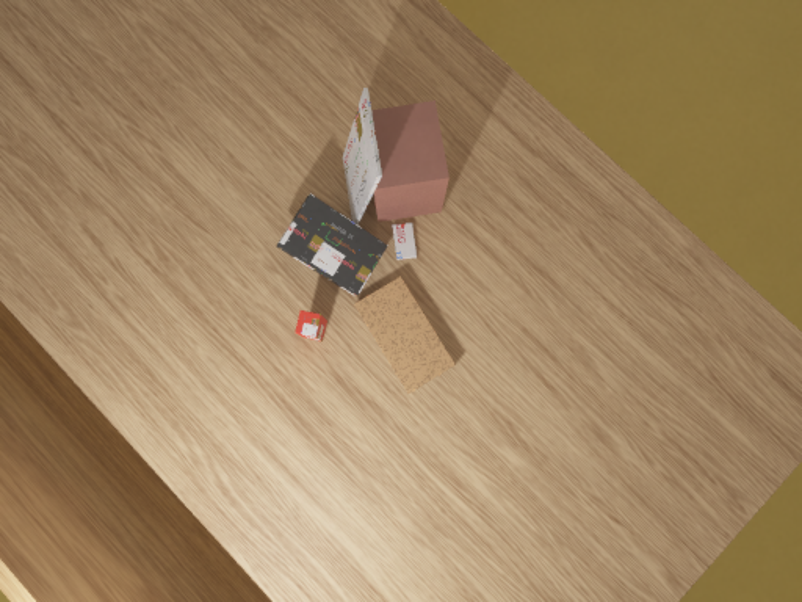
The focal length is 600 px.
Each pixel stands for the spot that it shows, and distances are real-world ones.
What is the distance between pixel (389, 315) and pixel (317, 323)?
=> 119 mm
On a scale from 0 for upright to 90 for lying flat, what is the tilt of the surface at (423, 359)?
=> 90 degrees
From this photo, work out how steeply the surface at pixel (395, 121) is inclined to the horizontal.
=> 0 degrees
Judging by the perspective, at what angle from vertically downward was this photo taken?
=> 9 degrees
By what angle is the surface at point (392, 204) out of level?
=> 90 degrees
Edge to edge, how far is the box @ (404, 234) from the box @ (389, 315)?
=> 31 mm
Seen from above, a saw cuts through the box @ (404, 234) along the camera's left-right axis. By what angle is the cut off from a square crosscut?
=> 8 degrees
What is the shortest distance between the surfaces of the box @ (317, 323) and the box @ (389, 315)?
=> 49 mm
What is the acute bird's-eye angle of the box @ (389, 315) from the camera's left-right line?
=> 59 degrees
